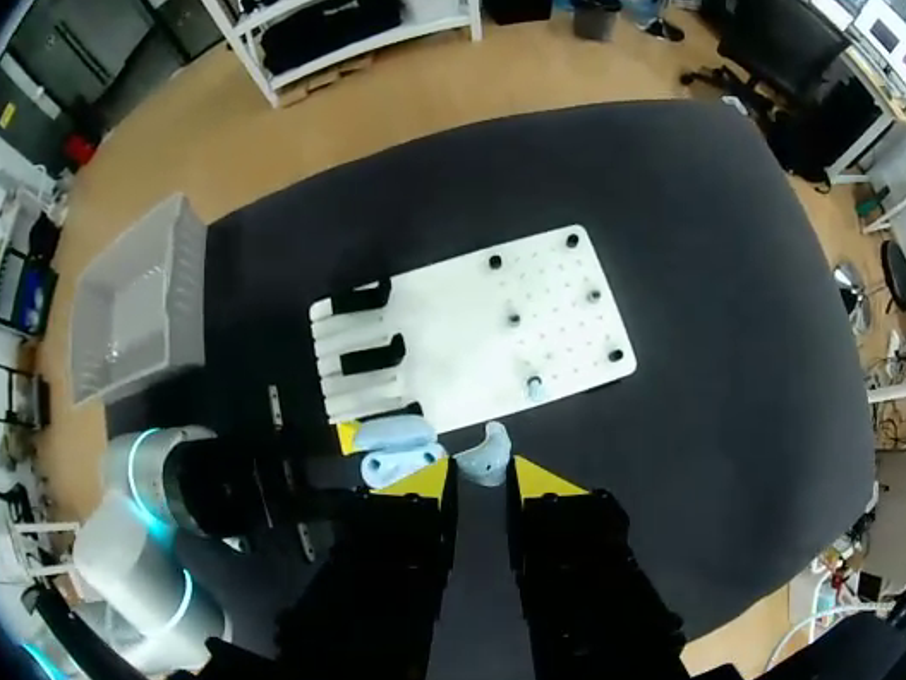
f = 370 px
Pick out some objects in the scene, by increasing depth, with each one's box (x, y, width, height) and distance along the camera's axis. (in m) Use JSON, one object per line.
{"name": "white pegboard", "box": [311, 225, 326, 208], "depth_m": 0.336}
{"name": "white metal shelf", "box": [271, 14, 199, 75], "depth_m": 1.324}

